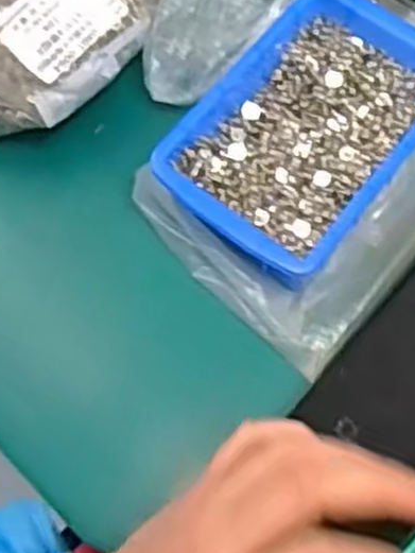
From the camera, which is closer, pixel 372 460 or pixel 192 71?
pixel 372 460

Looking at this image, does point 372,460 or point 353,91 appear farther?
point 353,91

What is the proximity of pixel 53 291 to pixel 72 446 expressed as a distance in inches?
3.85

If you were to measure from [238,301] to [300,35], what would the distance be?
0.148 metres

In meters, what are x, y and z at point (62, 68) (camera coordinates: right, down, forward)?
(-0.074, -0.105, 0.413)

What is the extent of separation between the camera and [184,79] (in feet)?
1.476

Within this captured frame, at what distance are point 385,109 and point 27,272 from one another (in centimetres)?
24.0

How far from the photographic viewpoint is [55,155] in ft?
1.638

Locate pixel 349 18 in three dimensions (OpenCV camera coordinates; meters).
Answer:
(0.076, -0.137, 0.433)

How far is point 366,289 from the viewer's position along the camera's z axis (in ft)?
1.397

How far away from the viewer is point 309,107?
440 mm

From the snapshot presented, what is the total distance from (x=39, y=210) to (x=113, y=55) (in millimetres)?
127

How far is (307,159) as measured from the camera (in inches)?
16.95

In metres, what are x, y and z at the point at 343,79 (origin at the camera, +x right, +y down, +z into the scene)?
(0.073, -0.106, 0.439)

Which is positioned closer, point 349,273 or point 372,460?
point 372,460

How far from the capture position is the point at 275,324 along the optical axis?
1.372 ft

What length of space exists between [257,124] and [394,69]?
0.257 feet

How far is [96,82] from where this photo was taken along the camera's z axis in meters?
0.432

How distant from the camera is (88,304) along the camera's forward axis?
1.770 ft

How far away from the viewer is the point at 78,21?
413 mm

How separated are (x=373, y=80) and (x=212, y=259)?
129mm
